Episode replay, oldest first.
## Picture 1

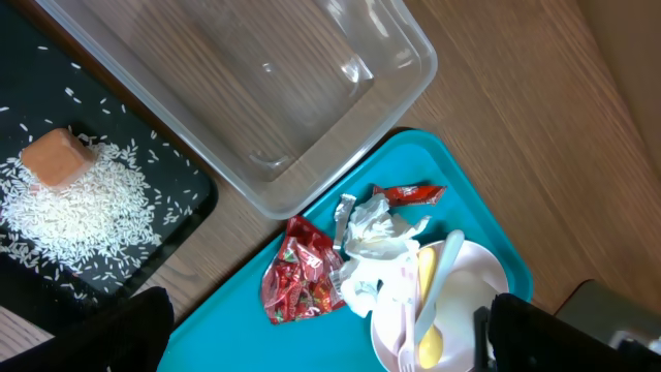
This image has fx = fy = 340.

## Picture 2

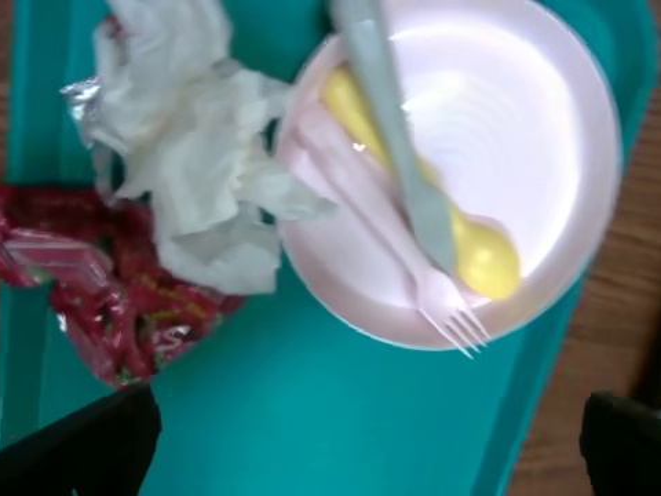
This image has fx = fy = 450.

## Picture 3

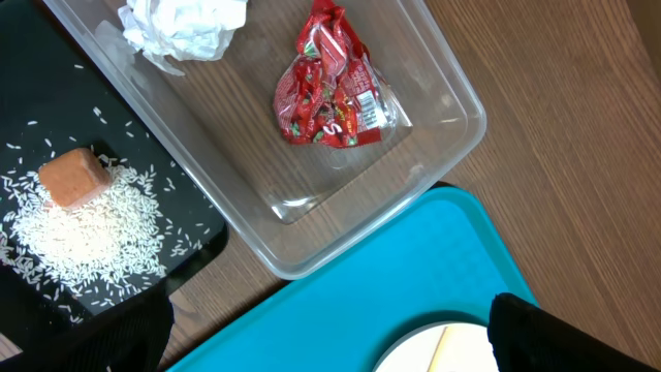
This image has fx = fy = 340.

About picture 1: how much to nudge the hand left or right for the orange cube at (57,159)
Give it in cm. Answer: 22.3 to the left
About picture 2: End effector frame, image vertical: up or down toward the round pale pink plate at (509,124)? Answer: up
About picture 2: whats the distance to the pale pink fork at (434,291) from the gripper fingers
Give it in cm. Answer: 16.0
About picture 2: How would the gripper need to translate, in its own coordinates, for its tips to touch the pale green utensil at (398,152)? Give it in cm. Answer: 1.3 to the right; 1.8 up; 14.7 forward
